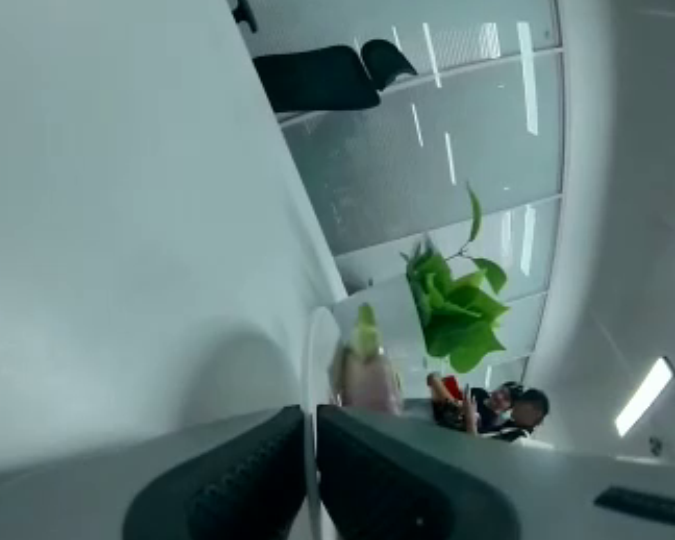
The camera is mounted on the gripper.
Prompt: What distance is the spot at (419, 124) from the camera at in m?
Response: 1.81 meters

Prompt: Check whether the distance from the camera to the spot at (486, 240) is below 1 meter.
Response: no

Prompt: What's the camera depth reading for the spot at (65, 222) in m?
Response: 0.07 meters

Prompt: Who's farther from the camera here, the spot at (276, 17) or the spot at (511, 201)?
Response: the spot at (511, 201)

